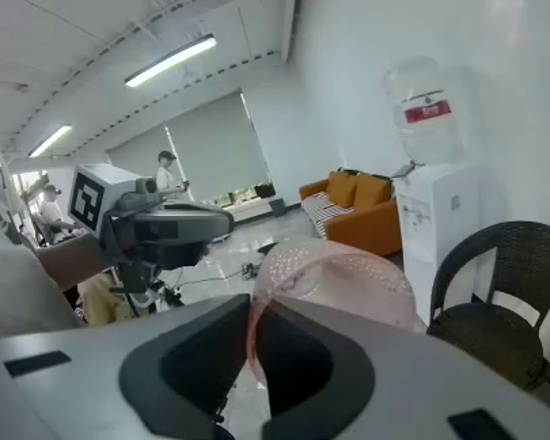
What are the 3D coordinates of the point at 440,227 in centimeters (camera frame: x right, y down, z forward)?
(70.7, 4.8, 76.3)

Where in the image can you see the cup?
[348, 283]

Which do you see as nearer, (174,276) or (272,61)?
(174,276)

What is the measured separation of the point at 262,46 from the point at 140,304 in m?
3.951

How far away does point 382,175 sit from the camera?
1702 mm

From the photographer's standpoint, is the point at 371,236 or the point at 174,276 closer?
the point at 371,236

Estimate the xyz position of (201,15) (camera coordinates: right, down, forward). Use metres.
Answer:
(-0.699, -2.035, 1.380)

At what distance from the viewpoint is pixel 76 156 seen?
3.790 metres

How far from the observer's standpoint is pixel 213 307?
91 mm

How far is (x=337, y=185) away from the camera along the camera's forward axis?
238.7 cm

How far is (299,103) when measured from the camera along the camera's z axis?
11.170 ft

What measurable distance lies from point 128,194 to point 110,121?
4.890 meters

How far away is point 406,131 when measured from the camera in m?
0.760

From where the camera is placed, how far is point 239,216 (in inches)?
162.44

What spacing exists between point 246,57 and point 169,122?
209.5 cm

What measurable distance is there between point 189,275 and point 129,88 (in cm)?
310.6

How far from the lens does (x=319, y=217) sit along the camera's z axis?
209.5cm

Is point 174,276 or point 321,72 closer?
point 321,72
